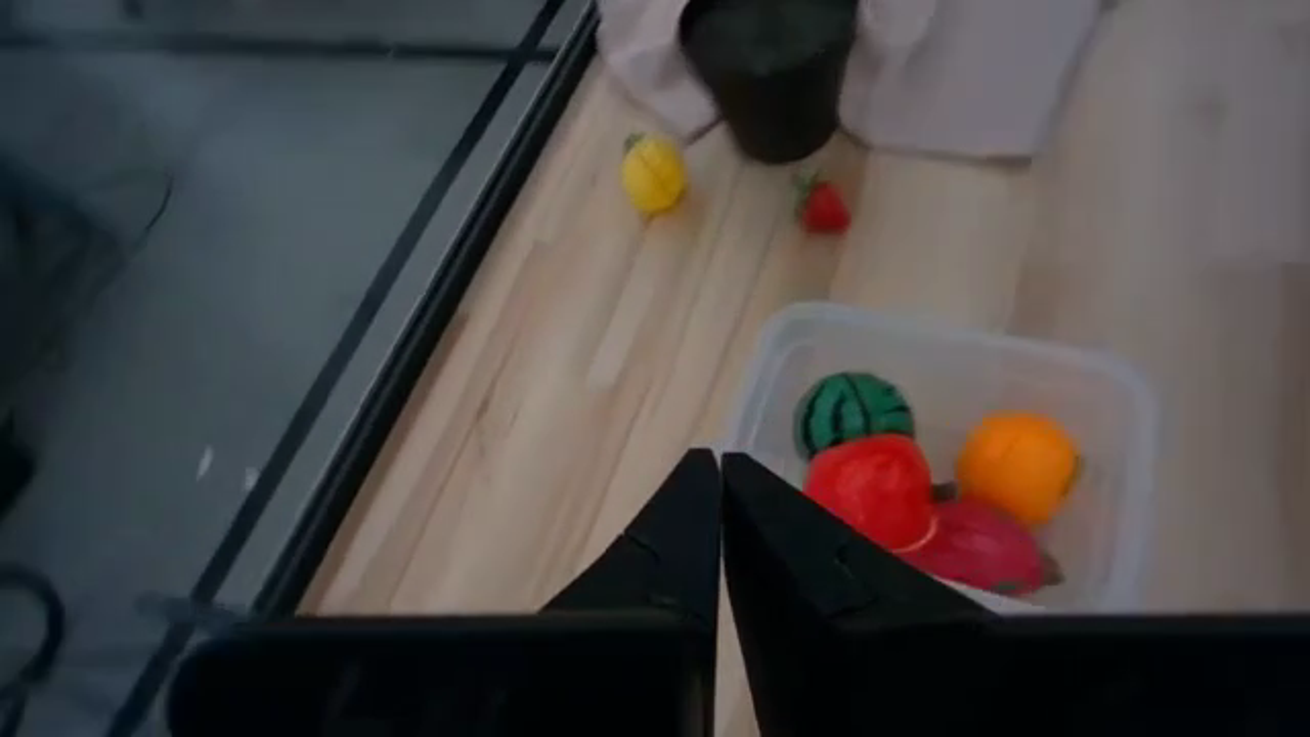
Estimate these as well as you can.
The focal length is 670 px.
Which side of the image centre has room free of the green striped ball, left or right? left
Which is safer from a crop that removes the top part of the photo, the yellow fruit seen at (x=651, y=160) or the green striped ball? the green striped ball
Suppose the green striped ball is centered in the frame; which way should the camera turn to center the yellow fruit seen at (x=651, y=160) instead, right or left? left
